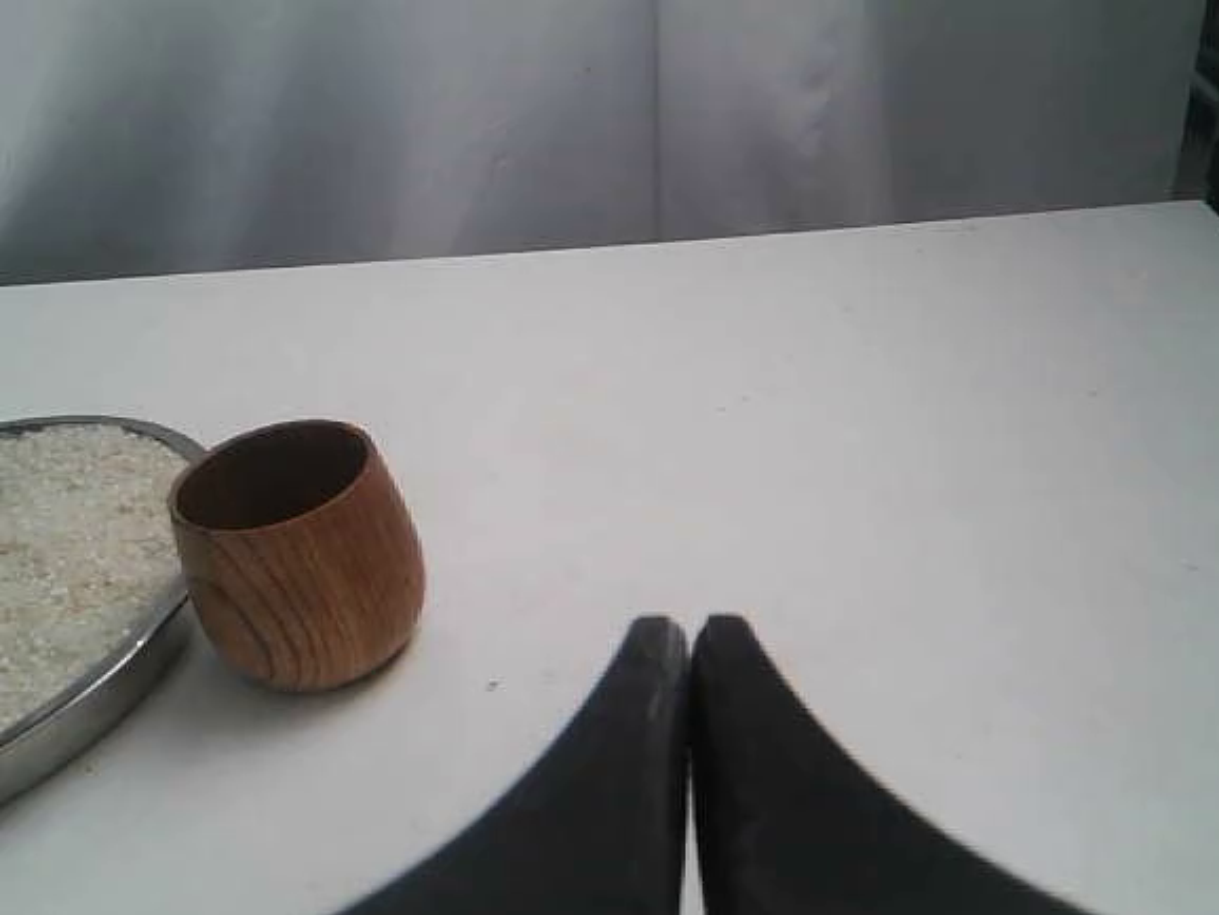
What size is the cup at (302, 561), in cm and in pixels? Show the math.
True size ≈ 9.7 cm
Edges: (258, 429), (344, 687)
Apparent size = √((344 - 258)² + (687 - 429)²) = 272 px
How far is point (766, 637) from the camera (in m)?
0.379
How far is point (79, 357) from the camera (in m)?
0.612
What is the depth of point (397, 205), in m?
0.899
